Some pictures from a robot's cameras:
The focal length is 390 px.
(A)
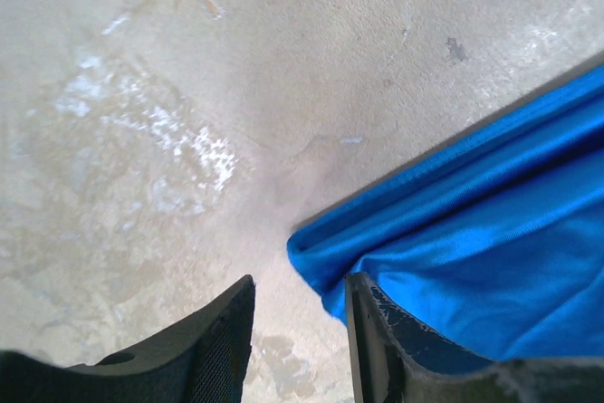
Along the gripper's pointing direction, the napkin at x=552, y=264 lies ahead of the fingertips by 2.6 cm.
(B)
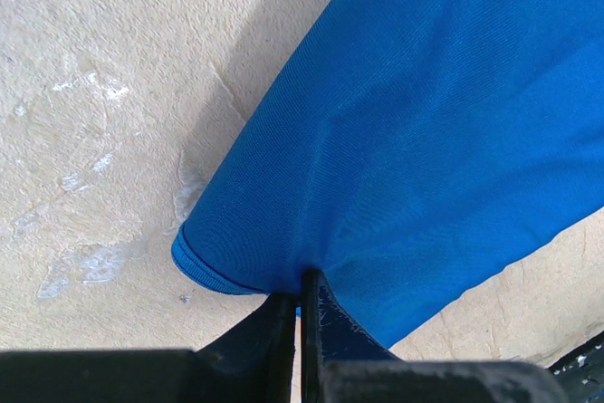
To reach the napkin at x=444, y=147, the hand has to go right.
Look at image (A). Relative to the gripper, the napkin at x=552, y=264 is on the right.
